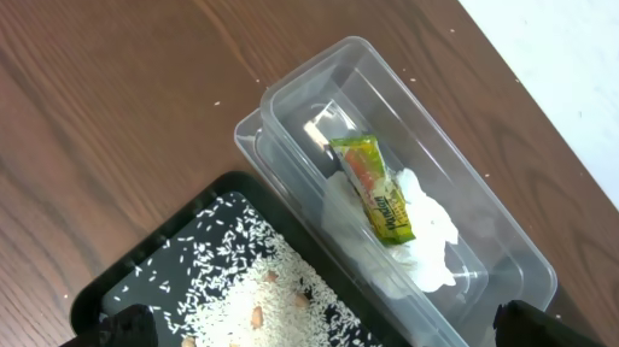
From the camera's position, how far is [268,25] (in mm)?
476

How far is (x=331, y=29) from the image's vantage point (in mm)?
506

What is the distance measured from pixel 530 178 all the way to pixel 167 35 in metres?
0.508

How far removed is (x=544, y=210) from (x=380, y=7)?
36.7 centimetres

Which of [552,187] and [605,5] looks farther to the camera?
[552,187]

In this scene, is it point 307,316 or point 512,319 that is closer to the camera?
point 512,319

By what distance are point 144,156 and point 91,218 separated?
0.074 metres

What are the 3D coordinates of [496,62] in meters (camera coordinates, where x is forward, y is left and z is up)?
(0.592, -0.287, 0.171)

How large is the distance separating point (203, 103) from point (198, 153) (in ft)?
0.187

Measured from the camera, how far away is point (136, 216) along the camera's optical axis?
369 mm

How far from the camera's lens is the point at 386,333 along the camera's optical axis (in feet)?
1.323

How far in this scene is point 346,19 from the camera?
1.702 ft

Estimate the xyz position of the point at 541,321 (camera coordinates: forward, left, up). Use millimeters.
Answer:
(76, -47, -30)

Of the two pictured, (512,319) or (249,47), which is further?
(249,47)

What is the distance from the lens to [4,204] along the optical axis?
13.39 inches

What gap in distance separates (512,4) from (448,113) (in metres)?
0.180

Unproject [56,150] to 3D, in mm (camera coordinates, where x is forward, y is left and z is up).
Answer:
(364, 230, 21)

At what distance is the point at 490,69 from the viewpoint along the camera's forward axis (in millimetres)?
582

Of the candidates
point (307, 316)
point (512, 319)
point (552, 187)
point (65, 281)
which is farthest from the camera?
point (552, 187)

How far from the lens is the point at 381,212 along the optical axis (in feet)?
1.333

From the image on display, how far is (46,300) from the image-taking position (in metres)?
0.329

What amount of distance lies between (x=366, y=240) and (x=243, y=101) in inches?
8.16

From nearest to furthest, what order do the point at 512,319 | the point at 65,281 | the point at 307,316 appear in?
the point at 512,319 → the point at 65,281 → the point at 307,316
